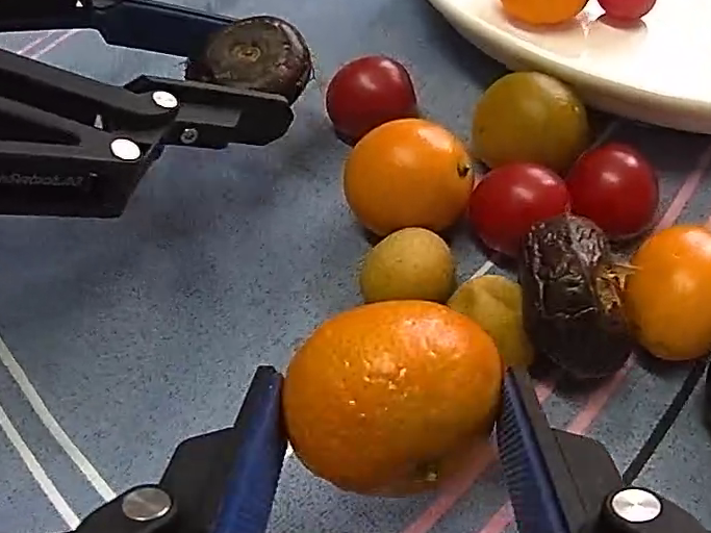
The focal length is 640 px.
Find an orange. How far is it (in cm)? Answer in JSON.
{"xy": [394, 396], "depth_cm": 10.5}
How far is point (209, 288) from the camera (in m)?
0.197
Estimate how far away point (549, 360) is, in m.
0.174
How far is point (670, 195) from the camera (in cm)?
21.0
